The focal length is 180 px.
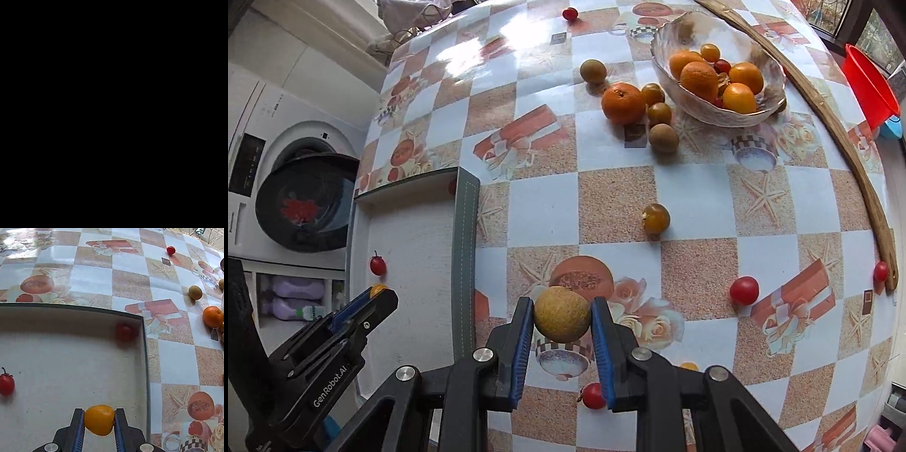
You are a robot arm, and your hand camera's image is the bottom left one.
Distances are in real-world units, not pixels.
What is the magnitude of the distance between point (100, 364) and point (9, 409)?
11.8 centimetres

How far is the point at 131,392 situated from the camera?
20.4 cm

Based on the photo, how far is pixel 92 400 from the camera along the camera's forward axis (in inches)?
7.44

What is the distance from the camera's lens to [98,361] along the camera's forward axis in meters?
0.213

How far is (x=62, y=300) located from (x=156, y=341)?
0.474 ft

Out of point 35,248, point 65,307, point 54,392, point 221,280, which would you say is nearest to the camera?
point 54,392

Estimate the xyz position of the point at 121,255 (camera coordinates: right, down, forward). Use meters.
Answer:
(0.019, -0.164, 0.319)

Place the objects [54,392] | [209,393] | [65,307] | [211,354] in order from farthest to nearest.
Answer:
[211,354] → [209,393] → [65,307] → [54,392]

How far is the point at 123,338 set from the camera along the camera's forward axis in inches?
8.82

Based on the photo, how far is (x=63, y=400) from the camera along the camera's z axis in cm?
18.1

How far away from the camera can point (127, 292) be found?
277 millimetres

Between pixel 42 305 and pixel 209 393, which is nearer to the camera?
pixel 42 305

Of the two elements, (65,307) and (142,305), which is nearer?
(65,307)

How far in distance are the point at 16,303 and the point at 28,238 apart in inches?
8.51

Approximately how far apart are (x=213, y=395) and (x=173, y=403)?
0.077 metres

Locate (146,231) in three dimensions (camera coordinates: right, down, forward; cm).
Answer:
(9.0, -27.6, 38.6)

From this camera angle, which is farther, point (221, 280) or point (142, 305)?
point (221, 280)

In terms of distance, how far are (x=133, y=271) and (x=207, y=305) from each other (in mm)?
158

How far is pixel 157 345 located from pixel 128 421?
111mm

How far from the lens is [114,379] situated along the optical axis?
20.7cm

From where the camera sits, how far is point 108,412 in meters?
0.107

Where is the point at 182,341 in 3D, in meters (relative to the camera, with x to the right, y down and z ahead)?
(0.107, 0.000, 0.258)

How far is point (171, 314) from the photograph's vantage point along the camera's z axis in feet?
0.910
